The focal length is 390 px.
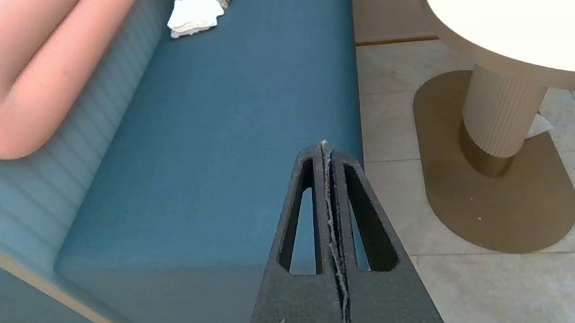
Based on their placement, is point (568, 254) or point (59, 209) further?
point (568, 254)

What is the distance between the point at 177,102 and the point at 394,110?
789 mm

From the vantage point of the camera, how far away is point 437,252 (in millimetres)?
995

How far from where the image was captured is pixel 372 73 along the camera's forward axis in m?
1.47

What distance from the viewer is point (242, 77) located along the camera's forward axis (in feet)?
2.72

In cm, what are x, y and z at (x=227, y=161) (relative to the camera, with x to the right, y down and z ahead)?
(-10.7, 0.0, 69.6)

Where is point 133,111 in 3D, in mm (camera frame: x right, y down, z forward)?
(-325, -105, 820)

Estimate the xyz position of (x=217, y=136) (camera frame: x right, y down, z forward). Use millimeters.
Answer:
(-132, -46, 736)

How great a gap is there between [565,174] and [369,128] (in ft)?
1.87

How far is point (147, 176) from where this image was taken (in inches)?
27.79

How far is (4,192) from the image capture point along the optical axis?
1.725 feet

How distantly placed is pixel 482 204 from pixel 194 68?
0.83 metres

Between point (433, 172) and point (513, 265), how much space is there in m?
0.33

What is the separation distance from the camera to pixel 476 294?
0.91m

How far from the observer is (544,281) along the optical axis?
2.993ft

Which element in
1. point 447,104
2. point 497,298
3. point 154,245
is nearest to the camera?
point 154,245

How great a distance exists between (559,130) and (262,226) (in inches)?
41.35

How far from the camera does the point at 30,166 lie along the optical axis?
1.873 ft

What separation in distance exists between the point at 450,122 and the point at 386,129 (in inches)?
7.98

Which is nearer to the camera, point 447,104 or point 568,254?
point 568,254

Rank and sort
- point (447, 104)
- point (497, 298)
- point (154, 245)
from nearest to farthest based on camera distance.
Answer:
point (154, 245) < point (497, 298) < point (447, 104)

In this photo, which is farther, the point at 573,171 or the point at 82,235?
the point at 573,171

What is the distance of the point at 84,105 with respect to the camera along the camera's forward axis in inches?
27.48
